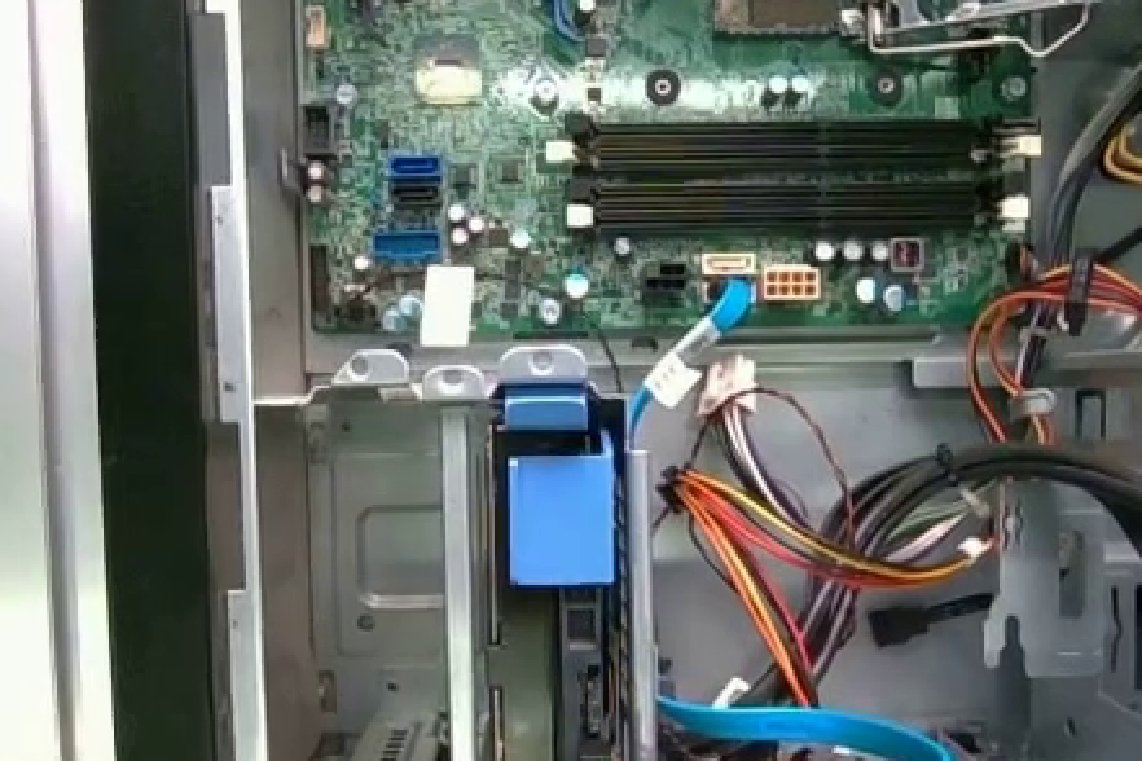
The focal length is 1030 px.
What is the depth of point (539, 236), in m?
0.344
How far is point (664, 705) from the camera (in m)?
0.263
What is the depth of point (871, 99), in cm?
34.5
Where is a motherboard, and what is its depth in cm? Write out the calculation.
Pixel: (596, 81)
Endpoints: (306, 71), (1029, 71)
Span in the image = 1029 - 306 = 723 px
Actual span: about 24.4 cm
Depth = focal length * actual span / span in the image = 1030 * 24.4 / 723 = 34.8 cm
